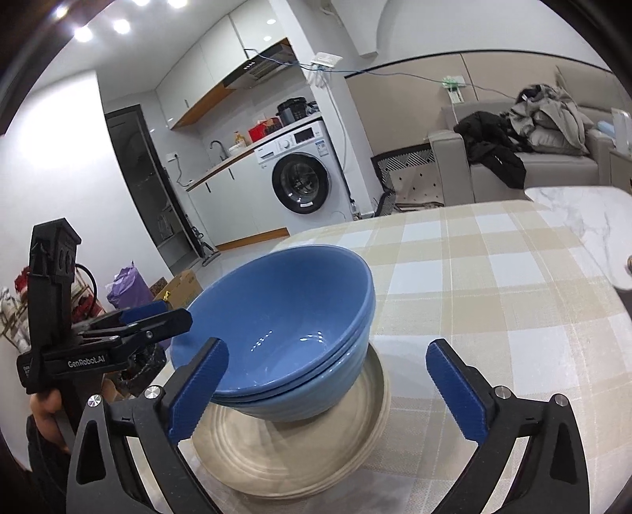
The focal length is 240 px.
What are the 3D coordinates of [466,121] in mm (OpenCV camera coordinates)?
(865, -940, 1109)

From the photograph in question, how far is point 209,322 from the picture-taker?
219 millimetres

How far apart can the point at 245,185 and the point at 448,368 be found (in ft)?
7.939

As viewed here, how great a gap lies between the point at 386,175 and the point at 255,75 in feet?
5.757

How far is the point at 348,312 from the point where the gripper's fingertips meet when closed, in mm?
84

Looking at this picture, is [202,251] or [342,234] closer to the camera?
[342,234]

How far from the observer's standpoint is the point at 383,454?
0.163m

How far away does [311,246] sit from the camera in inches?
9.66

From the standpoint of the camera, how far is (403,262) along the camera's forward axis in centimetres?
40.6

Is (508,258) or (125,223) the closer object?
(508,258)

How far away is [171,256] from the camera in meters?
3.227

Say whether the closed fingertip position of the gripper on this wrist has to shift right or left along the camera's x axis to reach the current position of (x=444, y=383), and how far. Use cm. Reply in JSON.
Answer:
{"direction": "right", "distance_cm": 4.8}

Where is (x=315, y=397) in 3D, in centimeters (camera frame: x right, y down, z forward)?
(-0.7, 7.8, 13.8)

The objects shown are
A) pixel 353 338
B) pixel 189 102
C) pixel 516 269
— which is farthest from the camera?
pixel 189 102

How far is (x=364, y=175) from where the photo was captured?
1.776 meters

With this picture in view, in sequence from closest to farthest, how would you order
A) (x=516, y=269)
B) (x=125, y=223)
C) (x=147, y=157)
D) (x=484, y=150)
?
(x=516, y=269) → (x=484, y=150) → (x=125, y=223) → (x=147, y=157)

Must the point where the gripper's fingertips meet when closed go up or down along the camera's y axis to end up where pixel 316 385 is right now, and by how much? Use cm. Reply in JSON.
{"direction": "down", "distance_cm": 2.8}

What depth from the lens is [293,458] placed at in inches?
6.74

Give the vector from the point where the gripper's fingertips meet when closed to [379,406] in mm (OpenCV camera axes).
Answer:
(42, 75, 48)

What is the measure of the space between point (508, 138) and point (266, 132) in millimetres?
2034

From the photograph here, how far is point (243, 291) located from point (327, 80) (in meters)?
1.794

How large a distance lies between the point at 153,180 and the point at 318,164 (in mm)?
2752

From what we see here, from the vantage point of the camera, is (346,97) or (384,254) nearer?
(384,254)

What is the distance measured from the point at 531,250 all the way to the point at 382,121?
211.7 cm

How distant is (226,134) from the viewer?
250.8cm

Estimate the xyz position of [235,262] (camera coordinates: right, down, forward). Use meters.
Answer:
(-0.955, -0.099, 2.378)

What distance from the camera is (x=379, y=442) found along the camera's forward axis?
176mm
